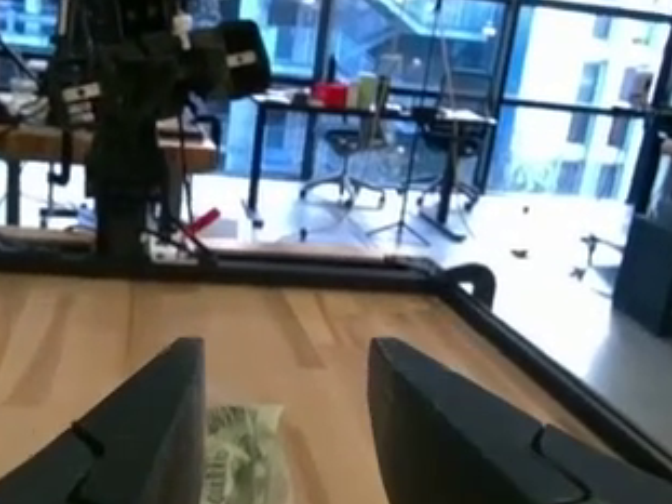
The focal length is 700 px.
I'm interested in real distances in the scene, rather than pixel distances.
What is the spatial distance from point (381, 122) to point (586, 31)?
165.4 centimetres

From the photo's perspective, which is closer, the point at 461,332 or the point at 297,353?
the point at 297,353

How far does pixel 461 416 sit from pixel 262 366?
0.509 m

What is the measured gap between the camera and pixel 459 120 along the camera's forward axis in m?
4.257

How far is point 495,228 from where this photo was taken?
439.5cm

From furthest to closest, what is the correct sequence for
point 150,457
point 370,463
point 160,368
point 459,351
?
point 459,351
point 370,463
point 160,368
point 150,457

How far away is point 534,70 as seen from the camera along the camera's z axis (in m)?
4.800

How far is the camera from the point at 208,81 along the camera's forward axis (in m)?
0.565

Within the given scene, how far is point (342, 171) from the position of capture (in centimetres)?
418.4

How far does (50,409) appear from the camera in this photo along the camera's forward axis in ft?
1.506

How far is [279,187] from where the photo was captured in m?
4.278

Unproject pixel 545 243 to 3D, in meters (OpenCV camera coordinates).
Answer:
(1.168, -0.049, 4.220)

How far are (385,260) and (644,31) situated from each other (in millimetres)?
4681

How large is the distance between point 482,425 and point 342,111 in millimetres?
3886

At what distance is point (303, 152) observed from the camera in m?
4.112

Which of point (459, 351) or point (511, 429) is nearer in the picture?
point (511, 429)

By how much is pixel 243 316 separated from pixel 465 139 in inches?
153.05

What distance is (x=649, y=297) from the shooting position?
11.114 ft

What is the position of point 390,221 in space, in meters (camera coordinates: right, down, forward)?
(0.290, -0.173, 4.122)

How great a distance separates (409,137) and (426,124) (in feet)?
0.421

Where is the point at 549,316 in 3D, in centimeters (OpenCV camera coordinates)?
(96.1, 29.8, 340.2)

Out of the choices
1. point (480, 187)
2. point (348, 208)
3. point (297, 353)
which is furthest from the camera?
point (480, 187)

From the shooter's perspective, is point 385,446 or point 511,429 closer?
point 511,429
